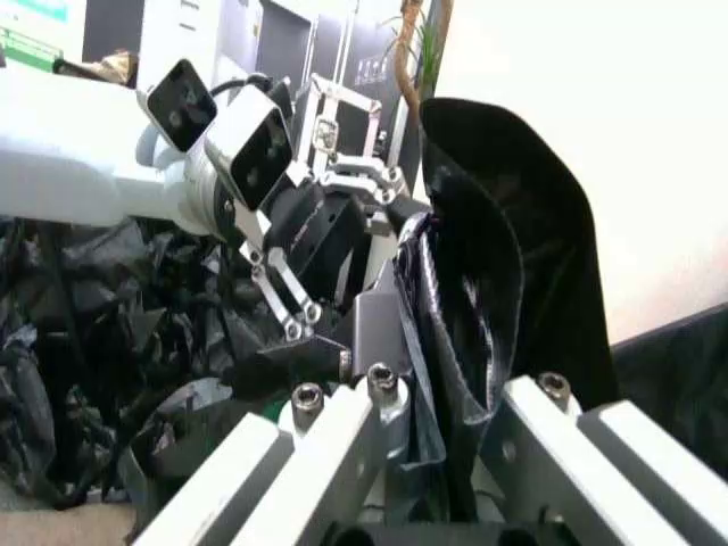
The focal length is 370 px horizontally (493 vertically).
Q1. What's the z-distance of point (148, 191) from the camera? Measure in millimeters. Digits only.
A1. 341

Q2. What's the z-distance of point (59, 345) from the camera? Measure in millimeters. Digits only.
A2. 723

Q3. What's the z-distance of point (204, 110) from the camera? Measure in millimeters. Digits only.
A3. 289

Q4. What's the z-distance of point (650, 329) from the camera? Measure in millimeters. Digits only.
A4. 395

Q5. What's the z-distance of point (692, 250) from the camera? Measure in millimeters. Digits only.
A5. 371

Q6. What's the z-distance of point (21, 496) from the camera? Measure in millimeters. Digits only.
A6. 632

